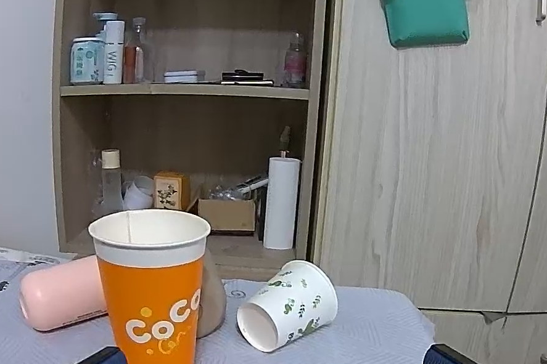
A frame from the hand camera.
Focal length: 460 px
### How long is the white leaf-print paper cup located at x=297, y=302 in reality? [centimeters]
9.9 centimeters

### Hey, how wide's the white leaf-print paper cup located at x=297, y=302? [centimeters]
6.2 centimeters

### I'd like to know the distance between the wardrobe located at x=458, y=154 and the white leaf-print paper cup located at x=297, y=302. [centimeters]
45.6 centimeters

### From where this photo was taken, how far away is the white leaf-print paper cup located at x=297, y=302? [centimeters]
42.3 centimeters

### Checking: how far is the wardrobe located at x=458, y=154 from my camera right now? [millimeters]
711 millimeters

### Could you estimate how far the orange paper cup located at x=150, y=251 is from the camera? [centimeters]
29.4 centimeters

